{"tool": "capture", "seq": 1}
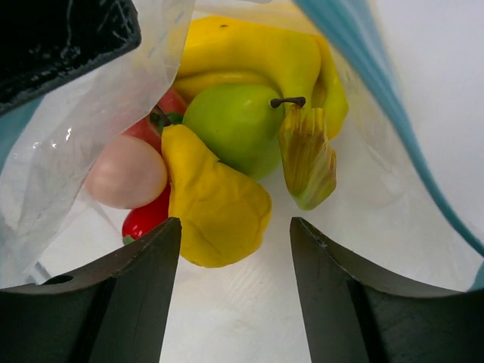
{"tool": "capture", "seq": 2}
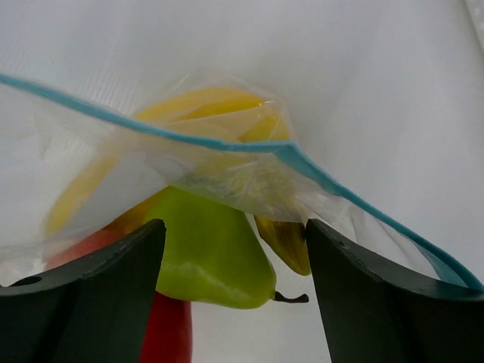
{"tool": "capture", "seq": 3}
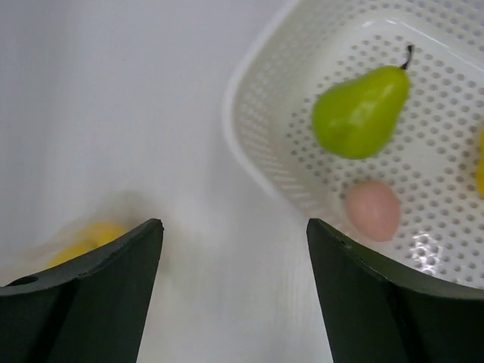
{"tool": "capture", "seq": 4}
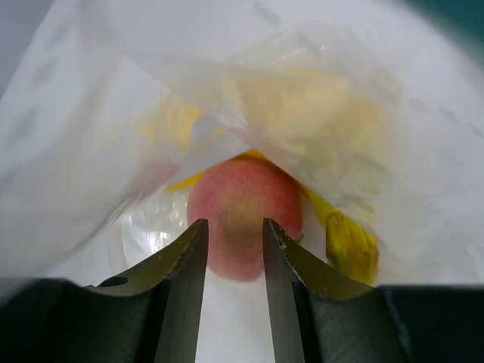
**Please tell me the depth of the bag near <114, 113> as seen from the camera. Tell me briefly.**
Looks like 30.9 centimetres.

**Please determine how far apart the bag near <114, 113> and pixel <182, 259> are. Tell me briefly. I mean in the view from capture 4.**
My estimate is 26.4 centimetres.

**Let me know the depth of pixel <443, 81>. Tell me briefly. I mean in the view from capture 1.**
21.9 centimetres.

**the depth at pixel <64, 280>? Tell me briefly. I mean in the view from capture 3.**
Looks like 7.3 centimetres.

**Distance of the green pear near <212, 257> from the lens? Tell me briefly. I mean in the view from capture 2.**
Maybe 16.3 centimetres.

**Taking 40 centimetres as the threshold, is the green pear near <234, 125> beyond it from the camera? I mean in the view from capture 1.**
nope

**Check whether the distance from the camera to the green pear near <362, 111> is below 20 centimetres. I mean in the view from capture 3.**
nope

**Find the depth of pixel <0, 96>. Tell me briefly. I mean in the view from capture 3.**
Pixel <0, 96> sits about 54.6 centimetres away.

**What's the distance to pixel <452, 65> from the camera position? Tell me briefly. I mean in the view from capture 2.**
Roughly 23.9 centimetres from the viewpoint.

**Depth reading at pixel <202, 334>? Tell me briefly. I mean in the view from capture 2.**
About 26.5 centimetres from the camera.

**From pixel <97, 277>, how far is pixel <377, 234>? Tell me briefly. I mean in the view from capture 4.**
approx 24.0 centimetres

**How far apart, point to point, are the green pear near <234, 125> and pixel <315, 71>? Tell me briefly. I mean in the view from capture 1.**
Straight line: 6.1 centimetres.

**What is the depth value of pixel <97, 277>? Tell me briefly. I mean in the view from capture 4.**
Pixel <97, 277> sits about 27.0 centimetres away.

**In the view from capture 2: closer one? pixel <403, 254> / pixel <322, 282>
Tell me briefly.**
Pixel <322, 282> is closer to the camera.

